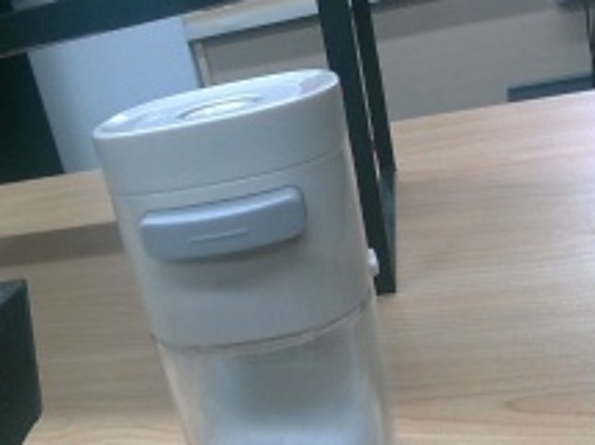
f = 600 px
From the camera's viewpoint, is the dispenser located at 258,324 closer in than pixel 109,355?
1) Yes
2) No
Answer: 1
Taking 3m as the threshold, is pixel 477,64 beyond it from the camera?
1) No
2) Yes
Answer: 1
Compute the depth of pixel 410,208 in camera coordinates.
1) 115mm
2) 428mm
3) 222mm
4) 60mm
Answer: 2
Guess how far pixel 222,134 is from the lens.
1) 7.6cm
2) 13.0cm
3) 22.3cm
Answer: 2
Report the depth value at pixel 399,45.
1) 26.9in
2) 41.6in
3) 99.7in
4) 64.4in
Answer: 4
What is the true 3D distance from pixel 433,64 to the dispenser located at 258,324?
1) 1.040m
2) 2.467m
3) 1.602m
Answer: 3
